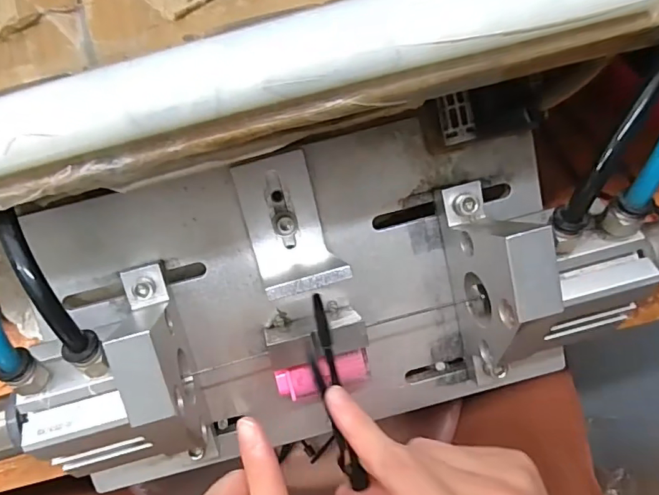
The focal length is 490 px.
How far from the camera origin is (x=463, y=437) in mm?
456

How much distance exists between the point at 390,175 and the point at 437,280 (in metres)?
0.063

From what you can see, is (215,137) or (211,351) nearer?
(215,137)

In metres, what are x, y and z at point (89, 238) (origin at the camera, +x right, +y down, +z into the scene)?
(-0.125, -0.004, 0.241)

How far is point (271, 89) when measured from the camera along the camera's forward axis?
6.45 inches

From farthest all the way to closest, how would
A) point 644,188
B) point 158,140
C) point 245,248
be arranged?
1. point 245,248
2. point 644,188
3. point 158,140

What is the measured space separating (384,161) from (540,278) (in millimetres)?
98

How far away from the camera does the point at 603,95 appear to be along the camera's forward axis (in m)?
0.314

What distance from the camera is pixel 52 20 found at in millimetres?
176

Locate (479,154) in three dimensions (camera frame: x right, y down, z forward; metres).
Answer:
(0.077, -0.048, 0.272)

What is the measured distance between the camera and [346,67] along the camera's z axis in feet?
0.546

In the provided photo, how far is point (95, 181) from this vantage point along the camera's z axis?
171 millimetres

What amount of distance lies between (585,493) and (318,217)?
346 millimetres

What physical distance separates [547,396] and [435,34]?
378mm

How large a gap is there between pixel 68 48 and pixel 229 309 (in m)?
0.140

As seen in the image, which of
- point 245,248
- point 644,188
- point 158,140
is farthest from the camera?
point 245,248

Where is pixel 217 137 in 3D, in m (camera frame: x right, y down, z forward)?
(-0.040, -0.038, 0.171)

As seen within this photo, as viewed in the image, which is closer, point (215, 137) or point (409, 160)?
point (215, 137)

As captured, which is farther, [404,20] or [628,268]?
[628,268]

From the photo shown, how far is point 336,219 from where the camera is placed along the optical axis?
0.858 ft

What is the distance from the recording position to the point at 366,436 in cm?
21.3

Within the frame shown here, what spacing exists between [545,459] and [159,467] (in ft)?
1.043

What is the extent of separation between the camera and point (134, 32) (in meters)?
0.175
